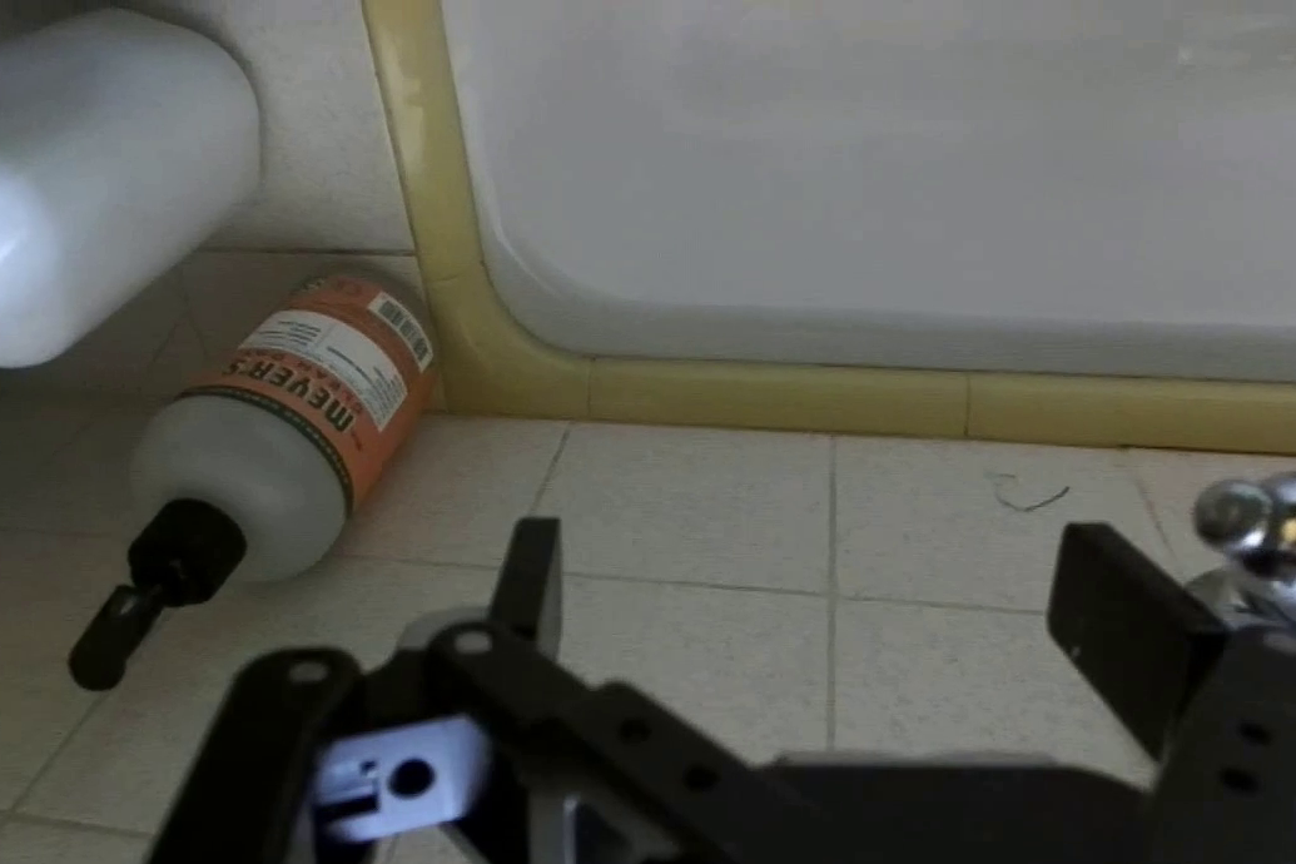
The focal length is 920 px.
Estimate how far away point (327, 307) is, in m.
0.330
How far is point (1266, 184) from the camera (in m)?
0.317
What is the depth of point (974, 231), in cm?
34.2
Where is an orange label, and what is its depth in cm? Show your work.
Location: (329, 367)
Edge pixels: (259, 327), (412, 428)
Size in the image = sqrt((412 - 259)**2 + (428 - 327)**2) = 183 px
Actual size ~ 6.3 cm
Distance = focal length * actual size / size in the image = 920 * 6.3 / 183 = 31.7 cm
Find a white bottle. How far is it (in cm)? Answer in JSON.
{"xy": [40, 167], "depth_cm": 24.2}
